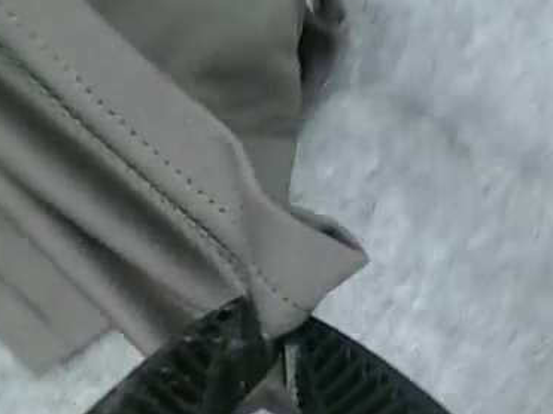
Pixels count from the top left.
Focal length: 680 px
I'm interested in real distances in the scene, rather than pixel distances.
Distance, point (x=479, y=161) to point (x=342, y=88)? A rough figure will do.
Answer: About 7 cm.
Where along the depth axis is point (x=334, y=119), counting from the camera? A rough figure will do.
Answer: About 26 cm.
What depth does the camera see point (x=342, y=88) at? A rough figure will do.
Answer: About 26 cm.
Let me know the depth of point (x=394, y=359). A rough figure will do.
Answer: About 28 cm.
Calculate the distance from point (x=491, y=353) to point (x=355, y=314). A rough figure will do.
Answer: About 6 cm.
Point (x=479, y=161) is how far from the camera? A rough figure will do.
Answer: About 29 cm.
